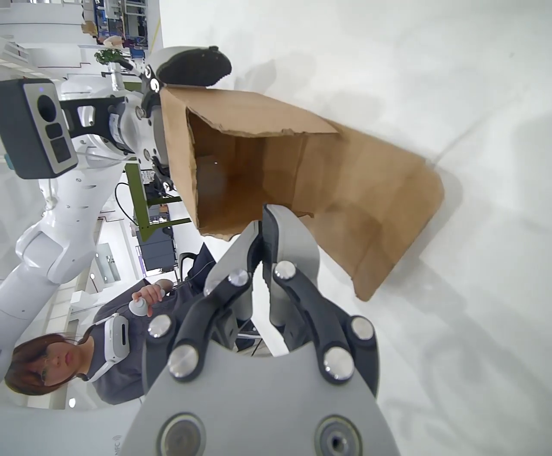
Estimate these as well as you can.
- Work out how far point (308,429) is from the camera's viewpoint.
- 4.4 centimeters
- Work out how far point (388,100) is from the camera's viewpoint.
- 9.0 centimeters
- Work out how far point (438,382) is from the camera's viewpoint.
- 9.2 centimeters
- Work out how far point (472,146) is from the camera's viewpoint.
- 6.7 centimeters
